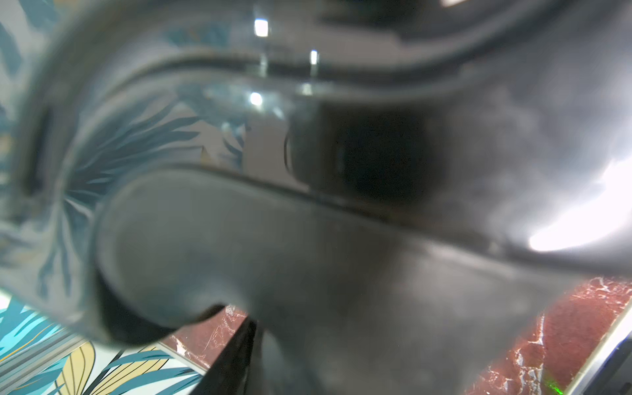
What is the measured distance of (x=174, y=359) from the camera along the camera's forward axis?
47.5 centimetres

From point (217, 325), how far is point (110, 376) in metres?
0.266

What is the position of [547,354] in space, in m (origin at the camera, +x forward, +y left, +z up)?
(0.244, -0.258, -0.164)

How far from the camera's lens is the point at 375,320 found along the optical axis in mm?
109

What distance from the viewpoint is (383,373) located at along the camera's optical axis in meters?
0.082

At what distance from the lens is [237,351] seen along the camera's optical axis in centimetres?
7.3

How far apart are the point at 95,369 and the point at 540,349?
0.717 metres

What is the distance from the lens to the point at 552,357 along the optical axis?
243mm

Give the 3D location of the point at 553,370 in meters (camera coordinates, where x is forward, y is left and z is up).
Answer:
(0.245, -0.265, -0.181)

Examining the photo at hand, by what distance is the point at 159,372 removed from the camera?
0.449m

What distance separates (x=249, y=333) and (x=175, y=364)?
55.2 cm

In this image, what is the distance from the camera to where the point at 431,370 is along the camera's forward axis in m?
0.135

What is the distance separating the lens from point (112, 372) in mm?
429

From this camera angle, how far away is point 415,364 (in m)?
0.126

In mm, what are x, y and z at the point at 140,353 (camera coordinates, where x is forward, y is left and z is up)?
(467, 371, -311)

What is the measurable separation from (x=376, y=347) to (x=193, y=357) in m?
0.447
